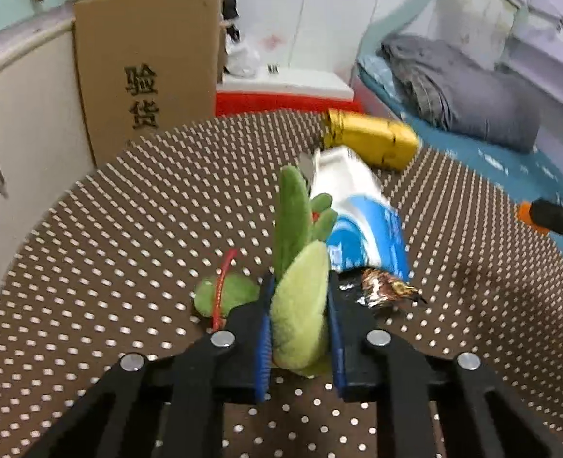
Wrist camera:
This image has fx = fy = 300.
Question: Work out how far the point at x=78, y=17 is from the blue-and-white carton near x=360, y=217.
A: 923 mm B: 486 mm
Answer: A

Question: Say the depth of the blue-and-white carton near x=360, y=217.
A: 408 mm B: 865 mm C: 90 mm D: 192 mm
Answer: D

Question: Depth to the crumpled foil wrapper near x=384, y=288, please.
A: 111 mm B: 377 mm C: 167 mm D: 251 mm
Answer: C

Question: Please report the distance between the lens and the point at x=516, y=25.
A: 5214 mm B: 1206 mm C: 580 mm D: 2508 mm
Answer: B

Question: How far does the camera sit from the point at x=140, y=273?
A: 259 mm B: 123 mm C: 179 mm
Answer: C

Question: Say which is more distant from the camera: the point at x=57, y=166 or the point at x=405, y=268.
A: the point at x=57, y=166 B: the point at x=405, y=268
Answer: A

